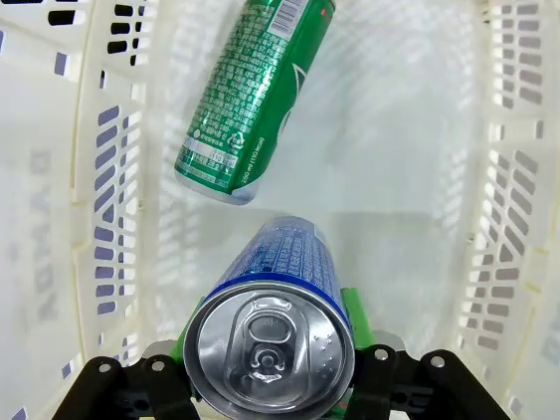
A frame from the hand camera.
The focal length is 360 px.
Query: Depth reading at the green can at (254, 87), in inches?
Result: 7.2
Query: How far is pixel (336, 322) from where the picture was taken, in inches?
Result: 4.1
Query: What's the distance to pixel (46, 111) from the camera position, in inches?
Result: 4.8
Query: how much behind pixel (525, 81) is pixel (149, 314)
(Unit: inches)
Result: 3.3
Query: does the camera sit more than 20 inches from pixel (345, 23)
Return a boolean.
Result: false
